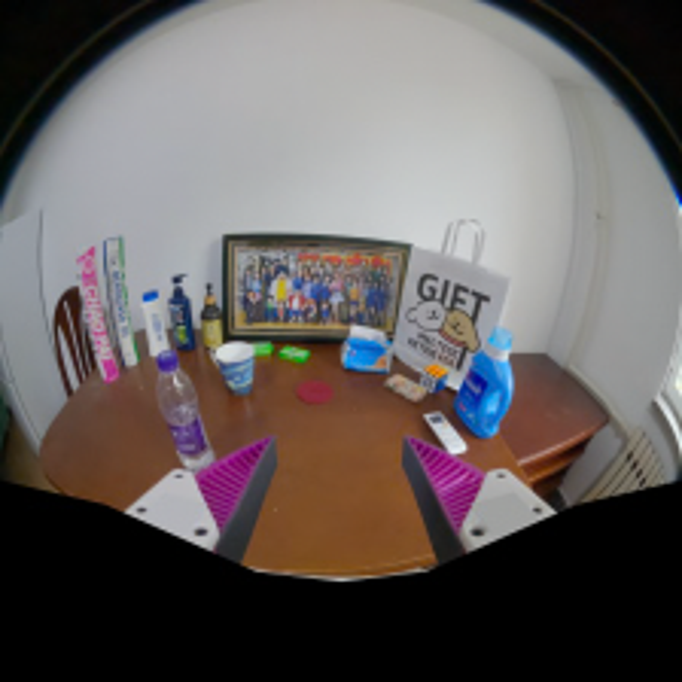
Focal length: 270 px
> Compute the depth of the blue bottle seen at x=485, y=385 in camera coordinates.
51.5 cm.
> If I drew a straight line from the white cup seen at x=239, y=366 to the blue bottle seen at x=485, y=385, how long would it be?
53.8 cm.
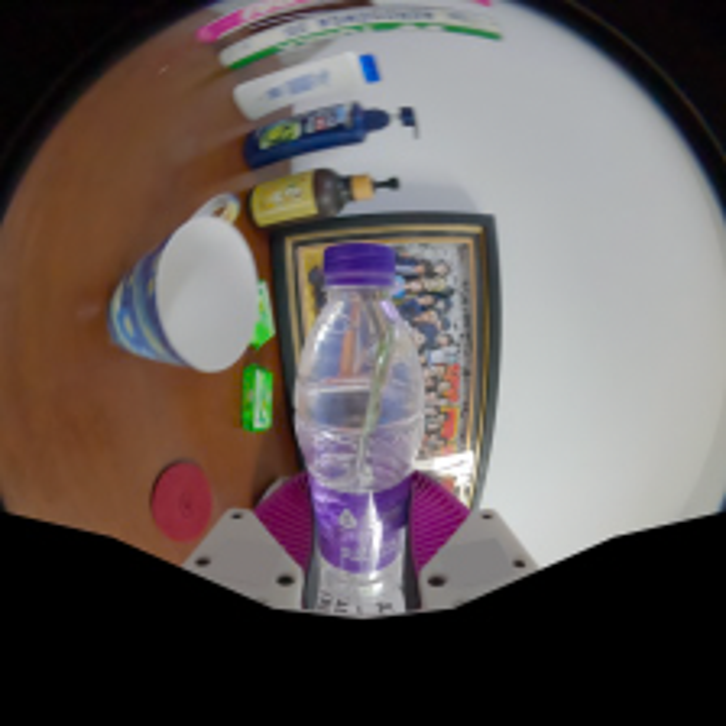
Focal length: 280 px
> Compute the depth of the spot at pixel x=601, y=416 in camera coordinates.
45.7 cm.
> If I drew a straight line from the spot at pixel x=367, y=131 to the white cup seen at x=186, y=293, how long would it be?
31.9 cm.
